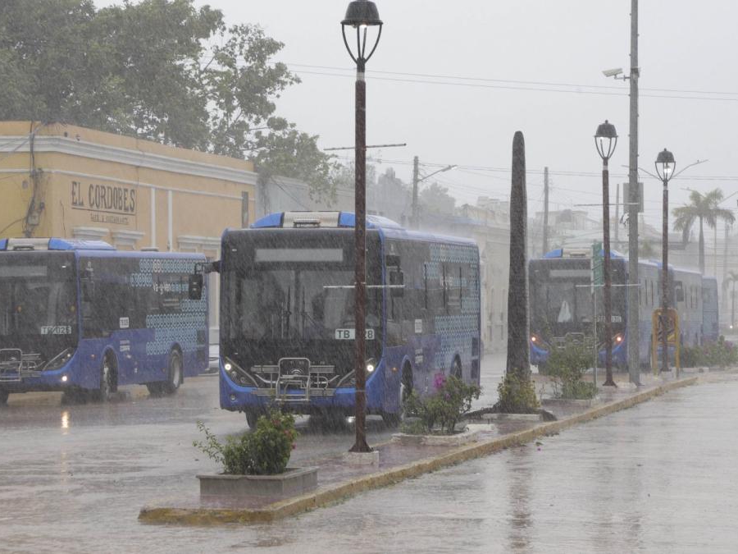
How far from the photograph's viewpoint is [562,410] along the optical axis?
26010 millimetres

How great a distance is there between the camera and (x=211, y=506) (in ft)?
42.2

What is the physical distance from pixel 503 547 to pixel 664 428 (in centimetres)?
1237

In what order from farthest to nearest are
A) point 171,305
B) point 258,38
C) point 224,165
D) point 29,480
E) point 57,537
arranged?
point 258,38, point 224,165, point 171,305, point 29,480, point 57,537

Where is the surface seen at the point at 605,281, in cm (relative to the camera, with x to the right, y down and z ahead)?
(501, 10, 3339)

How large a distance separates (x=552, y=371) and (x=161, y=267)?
9.74 metres

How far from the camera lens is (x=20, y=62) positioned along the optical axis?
5813 cm

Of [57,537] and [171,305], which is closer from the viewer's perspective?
[57,537]

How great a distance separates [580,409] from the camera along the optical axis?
86.6ft

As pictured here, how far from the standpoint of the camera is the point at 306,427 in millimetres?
23921

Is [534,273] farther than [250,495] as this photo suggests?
Yes

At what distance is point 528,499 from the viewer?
14361mm

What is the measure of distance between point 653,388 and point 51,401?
41.5ft

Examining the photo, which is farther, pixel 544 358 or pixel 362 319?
pixel 544 358

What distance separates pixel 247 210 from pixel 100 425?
90.7ft

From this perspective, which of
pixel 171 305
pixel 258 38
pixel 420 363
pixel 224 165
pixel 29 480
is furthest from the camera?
pixel 258 38

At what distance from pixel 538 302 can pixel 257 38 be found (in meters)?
26.5

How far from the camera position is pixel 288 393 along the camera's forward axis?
22.0 meters

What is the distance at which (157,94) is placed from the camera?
60813 mm

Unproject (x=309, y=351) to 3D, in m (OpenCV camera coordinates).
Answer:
(-0.84, 1.05, 22.06)

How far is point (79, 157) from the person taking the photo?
1613 inches

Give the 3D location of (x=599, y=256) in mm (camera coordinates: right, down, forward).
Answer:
(4870, -434, 33383)

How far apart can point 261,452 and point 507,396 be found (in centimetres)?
1040
